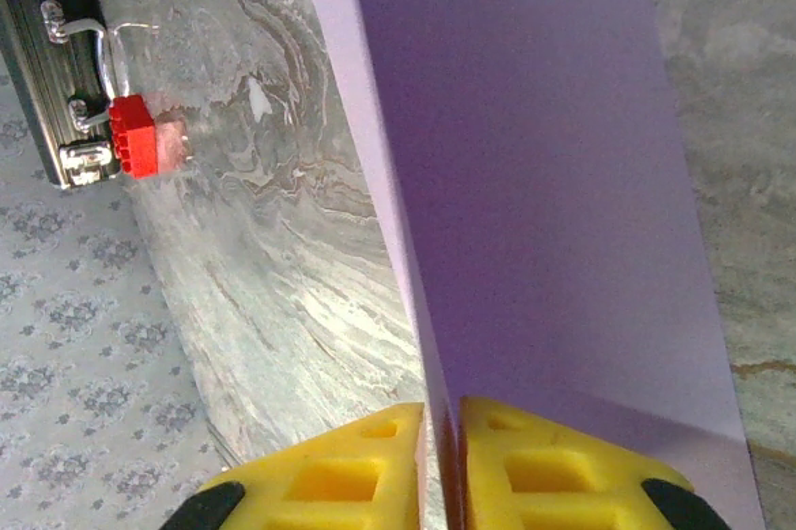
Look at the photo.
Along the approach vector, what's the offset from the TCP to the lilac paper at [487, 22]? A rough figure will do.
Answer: 3 cm.
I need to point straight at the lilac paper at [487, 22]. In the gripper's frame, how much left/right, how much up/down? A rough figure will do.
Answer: 1 cm to the right; 6 cm up.
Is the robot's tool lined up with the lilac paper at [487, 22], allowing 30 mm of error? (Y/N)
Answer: N.
